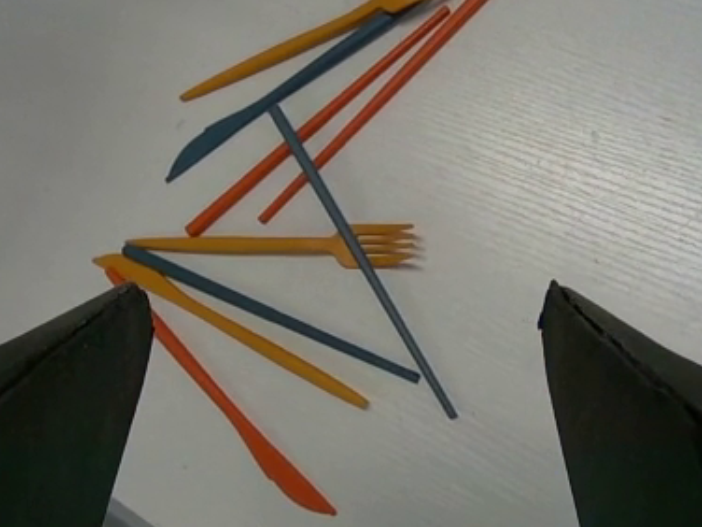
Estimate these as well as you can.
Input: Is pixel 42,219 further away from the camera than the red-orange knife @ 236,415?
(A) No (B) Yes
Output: B
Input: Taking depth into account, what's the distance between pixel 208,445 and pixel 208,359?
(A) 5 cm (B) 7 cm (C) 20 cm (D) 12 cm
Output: A
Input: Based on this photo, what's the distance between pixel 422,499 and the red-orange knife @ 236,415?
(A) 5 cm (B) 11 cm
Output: B
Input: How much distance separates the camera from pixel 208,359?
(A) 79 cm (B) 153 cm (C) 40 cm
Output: C
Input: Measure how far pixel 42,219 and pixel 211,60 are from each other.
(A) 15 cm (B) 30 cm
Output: A
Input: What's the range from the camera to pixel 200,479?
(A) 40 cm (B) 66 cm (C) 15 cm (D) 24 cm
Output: A
